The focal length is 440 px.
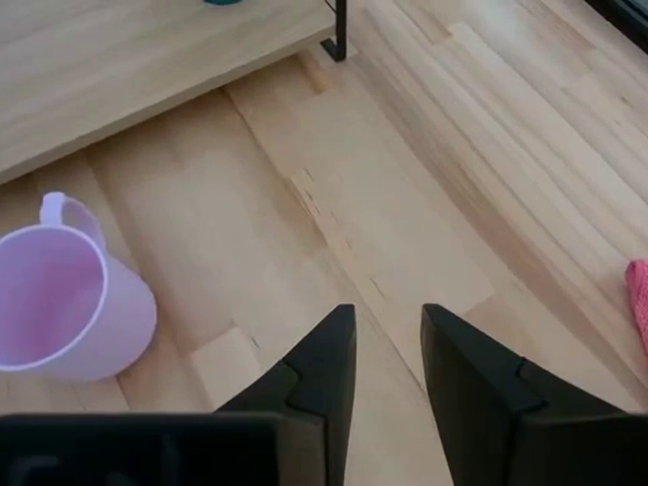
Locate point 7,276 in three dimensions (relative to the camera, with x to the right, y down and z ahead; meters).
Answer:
(-0.197, 0.021, 0.284)

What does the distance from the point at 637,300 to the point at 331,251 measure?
238 mm

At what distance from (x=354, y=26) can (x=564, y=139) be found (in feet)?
0.784

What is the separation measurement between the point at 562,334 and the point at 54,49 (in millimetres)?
486

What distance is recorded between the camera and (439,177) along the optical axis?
380 mm

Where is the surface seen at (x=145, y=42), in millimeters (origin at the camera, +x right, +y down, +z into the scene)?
(-157, -177, 397)

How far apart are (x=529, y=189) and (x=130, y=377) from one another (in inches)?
13.92

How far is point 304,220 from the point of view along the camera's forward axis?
14.54 inches

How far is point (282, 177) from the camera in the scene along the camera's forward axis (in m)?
0.387

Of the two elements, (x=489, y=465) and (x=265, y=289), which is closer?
(x=489, y=465)

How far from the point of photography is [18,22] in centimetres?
41.4

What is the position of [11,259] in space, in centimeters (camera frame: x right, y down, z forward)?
(-19.2, 1.0, 28.2)

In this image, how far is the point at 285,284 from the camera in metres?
0.348

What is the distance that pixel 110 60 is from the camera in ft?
1.280

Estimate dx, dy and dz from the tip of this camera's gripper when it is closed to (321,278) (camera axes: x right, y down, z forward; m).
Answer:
(-0.019, 0.009, 0.241)

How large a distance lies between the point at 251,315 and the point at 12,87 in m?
0.279

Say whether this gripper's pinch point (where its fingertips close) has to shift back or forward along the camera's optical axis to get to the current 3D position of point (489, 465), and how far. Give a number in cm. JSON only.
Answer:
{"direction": "back", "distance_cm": 4.1}

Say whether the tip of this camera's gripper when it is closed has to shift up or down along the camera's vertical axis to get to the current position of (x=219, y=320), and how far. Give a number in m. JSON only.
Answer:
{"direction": "down", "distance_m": 0.040}

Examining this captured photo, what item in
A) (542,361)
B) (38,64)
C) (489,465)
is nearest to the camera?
(489,465)

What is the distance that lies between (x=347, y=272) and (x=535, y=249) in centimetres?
15.6

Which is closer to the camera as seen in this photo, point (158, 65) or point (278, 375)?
point (278, 375)

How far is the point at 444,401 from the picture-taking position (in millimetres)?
87

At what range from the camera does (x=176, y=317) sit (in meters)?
0.342

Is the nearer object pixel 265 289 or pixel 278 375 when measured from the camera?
pixel 278 375

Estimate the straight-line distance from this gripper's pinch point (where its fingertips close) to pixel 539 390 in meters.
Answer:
0.047

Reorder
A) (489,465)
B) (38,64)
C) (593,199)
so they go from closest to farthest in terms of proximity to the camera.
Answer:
(489,465)
(593,199)
(38,64)

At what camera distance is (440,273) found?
13.62 inches
